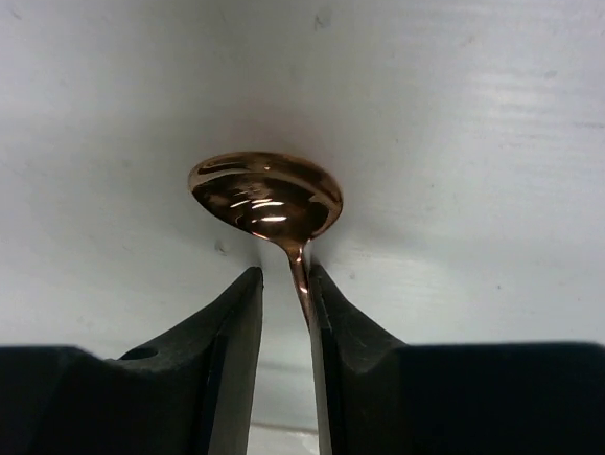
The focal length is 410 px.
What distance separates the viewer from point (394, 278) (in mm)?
150

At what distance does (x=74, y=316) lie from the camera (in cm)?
18.8

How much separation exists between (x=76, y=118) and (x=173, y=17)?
4.4cm

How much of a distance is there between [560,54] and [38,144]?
142 millimetres

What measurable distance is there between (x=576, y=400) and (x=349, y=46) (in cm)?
8.5

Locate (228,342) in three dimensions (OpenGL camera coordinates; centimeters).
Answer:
(-1.6, -2.5, -8.9)

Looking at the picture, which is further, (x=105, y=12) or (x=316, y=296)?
(x=316, y=296)

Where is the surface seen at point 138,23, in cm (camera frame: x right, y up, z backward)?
(-3.9, 4.8, -9.6)

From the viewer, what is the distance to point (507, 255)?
13.8cm

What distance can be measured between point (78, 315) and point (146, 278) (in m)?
0.051

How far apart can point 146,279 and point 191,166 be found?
0.207ft

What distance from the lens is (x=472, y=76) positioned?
98mm

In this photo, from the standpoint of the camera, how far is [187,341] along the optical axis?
0.083 m

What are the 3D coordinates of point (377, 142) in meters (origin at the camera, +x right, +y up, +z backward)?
(0.020, 0.023, -0.113)

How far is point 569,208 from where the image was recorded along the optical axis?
0.400 ft

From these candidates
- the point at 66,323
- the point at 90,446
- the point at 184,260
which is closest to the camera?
the point at 90,446

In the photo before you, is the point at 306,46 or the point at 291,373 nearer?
the point at 306,46

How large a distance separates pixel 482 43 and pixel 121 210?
0.118 meters

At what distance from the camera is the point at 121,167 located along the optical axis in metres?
0.126

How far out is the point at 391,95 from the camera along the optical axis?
0.338 feet

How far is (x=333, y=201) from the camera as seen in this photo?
0.410 ft

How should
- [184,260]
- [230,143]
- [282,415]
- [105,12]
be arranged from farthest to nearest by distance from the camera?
[282,415] → [184,260] → [230,143] → [105,12]

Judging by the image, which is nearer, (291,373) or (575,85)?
(575,85)
